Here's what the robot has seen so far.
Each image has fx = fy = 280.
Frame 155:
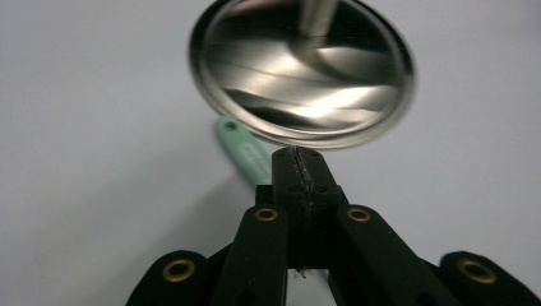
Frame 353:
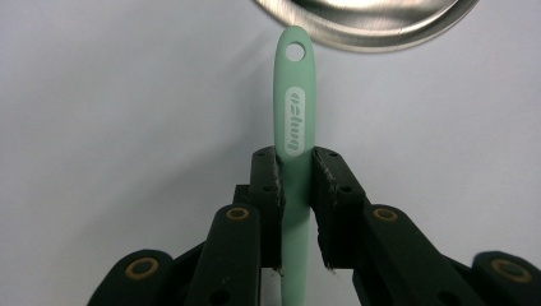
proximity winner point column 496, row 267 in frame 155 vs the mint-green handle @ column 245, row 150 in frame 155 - Point column 496, row 267 in frame 155.
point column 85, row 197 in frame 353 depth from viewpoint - 124 millimeters.
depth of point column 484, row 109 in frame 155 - 178 millimeters.
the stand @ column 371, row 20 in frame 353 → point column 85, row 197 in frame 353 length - 156 millimeters.
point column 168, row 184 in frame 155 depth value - 137 millimeters.
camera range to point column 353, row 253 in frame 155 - 61 millimeters.
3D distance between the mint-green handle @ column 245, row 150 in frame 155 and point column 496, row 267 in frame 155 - 109 millimeters.
